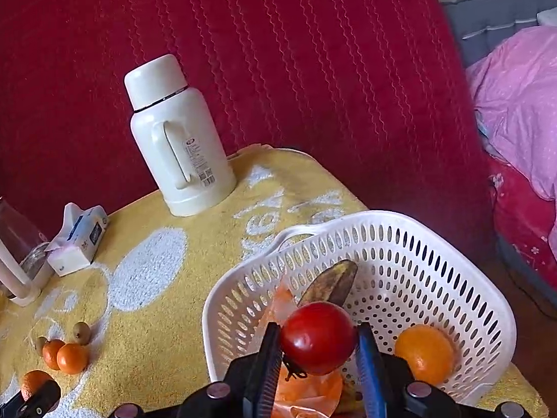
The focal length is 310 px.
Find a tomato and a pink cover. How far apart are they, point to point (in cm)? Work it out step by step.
Tomato: at (318, 337), depth ≈ 10.8 cm
Pink cover: at (552, 123), depth ≈ 66.7 cm
Gap across the image ≈ 83.1 cm
Depth gap = 66.7 − 10.8 = 55.9 cm
Straight-line distance = √(gap across the image² + depth gap²) = √(83.1² + 55.9²) = 100.2 cm
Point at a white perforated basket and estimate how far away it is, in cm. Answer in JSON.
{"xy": [413, 278], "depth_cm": 22.9}
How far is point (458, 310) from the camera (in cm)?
19.2
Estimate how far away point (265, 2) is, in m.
0.666
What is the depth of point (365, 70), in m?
0.797
